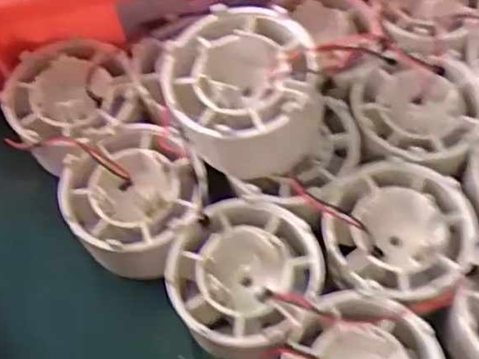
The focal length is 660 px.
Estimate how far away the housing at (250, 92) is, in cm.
23.6
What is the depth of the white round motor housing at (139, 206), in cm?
25.3
